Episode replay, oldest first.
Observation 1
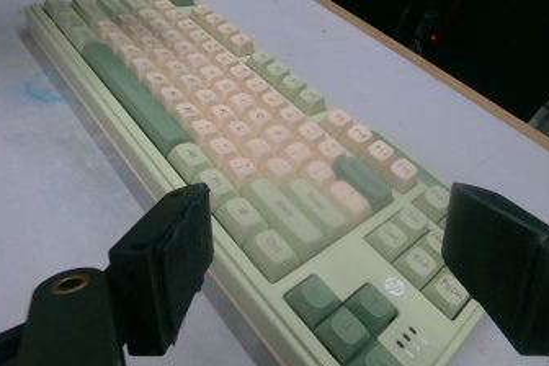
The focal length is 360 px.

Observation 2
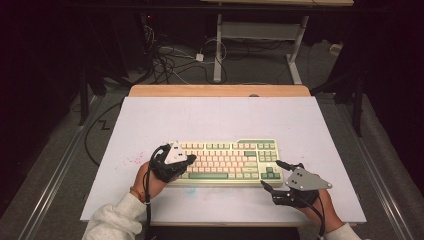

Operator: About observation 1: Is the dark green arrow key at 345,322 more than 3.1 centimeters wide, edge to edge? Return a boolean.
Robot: false
